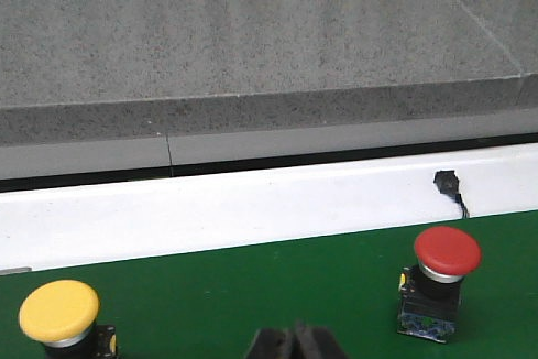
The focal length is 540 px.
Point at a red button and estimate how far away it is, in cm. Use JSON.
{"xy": [443, 248], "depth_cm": 32.9}
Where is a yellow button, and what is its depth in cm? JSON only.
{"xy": [61, 308], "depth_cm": 28.7}
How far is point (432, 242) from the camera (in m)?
0.332
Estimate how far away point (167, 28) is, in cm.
60.8
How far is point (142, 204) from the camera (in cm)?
54.5
